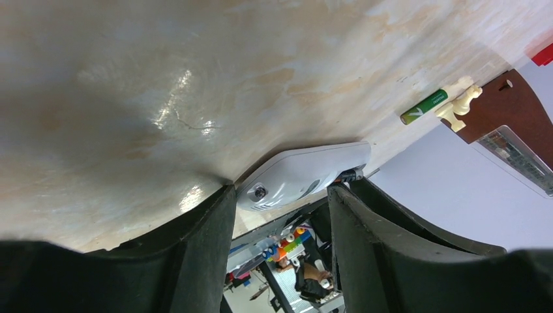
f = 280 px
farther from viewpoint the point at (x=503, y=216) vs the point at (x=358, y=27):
the point at (x=503, y=216)
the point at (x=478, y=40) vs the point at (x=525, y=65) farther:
the point at (x=525, y=65)
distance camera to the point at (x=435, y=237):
206 millimeters
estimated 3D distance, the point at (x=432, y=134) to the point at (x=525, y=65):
226 millimeters
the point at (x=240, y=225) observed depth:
294 millimeters
